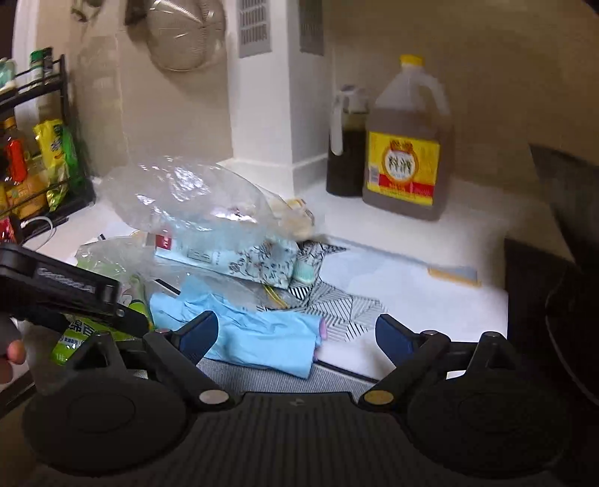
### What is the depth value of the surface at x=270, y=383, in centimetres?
17.7

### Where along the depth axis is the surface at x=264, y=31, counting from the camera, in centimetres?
37.4

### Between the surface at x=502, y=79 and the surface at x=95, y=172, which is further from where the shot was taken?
surface at x=95, y=172

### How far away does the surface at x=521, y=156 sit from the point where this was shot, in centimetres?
35.6

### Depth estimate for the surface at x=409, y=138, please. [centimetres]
36.4

